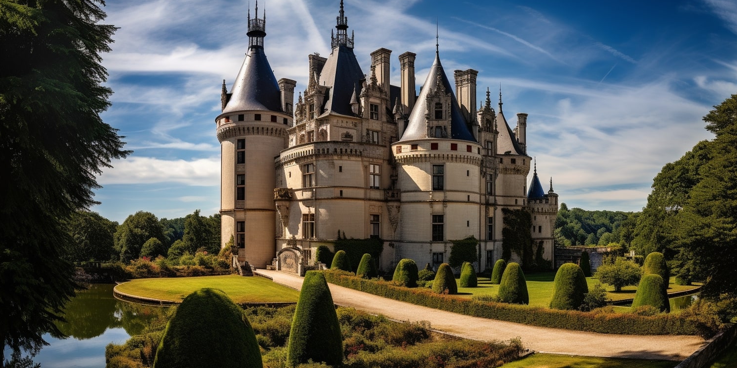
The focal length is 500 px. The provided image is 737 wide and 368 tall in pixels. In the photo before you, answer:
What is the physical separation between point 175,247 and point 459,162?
4711cm

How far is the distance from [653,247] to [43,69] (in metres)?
49.2

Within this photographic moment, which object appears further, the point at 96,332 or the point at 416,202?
the point at 416,202

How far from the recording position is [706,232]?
2212 cm

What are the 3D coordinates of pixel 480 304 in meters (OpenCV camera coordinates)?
(5.70, 6.10, 25.18)

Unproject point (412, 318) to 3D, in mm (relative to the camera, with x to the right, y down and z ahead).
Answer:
(2177, 6604, 24341)

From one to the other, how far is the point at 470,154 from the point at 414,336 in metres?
24.8

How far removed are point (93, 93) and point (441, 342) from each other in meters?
15.1

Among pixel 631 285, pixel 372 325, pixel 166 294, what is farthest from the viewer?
pixel 631 285

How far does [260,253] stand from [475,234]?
69.7 feet

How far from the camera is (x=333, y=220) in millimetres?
42371

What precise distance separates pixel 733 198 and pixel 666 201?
27678 millimetres

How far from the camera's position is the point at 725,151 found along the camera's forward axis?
906 inches

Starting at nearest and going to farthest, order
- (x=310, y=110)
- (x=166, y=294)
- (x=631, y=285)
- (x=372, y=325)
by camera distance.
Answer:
(x=372, y=325) → (x=166, y=294) → (x=631, y=285) → (x=310, y=110)

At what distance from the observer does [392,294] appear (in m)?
30.3

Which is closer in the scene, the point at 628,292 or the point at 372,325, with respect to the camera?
the point at 372,325

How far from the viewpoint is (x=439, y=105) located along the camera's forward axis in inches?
1674

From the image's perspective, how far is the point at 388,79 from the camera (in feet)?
153

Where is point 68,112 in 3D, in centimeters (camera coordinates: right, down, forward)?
(-770, -183, 1270)

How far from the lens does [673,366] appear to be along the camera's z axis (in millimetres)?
16296

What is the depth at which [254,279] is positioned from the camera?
128 feet

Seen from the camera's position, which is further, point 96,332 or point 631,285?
point 631,285

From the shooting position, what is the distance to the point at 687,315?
20.6 m
